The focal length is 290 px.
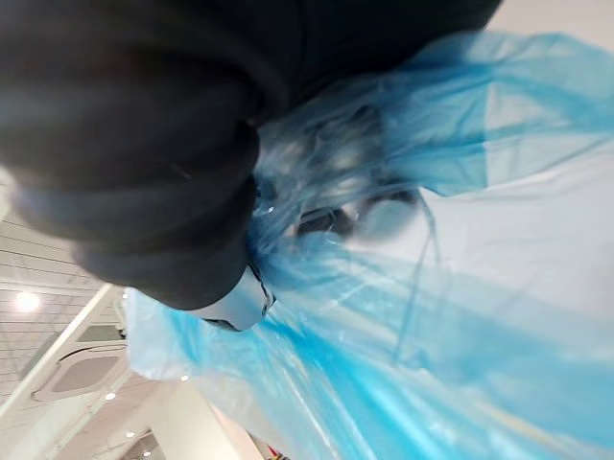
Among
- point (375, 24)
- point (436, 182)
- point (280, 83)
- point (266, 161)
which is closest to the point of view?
point (280, 83)

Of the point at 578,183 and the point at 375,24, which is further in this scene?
the point at 578,183

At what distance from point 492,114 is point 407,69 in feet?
0.147

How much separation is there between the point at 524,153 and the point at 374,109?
7.1cm

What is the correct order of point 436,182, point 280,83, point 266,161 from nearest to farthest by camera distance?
point 280,83
point 266,161
point 436,182

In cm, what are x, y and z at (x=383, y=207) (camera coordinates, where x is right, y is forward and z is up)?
(3.9, 13.5, 1.6)

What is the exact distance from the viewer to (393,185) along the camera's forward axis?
135mm

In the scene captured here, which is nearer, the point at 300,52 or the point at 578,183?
the point at 300,52

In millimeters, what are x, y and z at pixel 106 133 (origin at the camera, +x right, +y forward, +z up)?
(-28, 42, 16)

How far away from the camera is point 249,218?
6.2 cm

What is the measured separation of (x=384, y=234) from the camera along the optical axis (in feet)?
0.446

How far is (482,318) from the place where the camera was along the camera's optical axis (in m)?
0.125

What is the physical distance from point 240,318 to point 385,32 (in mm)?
95

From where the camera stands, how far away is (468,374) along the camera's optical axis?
0.122m

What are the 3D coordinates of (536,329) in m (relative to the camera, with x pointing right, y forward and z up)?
(0.096, 0.118, -0.035)

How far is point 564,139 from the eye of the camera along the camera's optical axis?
0.413 feet

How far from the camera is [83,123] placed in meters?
0.036

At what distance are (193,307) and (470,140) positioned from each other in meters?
0.137

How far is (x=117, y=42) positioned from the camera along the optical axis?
0.034m

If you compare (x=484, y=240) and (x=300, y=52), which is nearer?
(x=300, y=52)

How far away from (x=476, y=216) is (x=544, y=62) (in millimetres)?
75

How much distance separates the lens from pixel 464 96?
0.132 m

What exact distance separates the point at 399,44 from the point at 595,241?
10.6 cm
